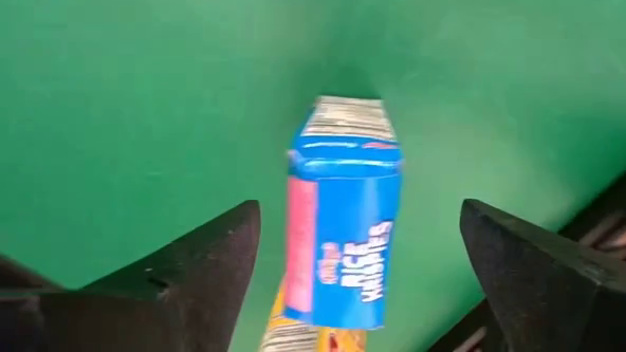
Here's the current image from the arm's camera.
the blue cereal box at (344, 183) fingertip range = 1.6 centimetres.
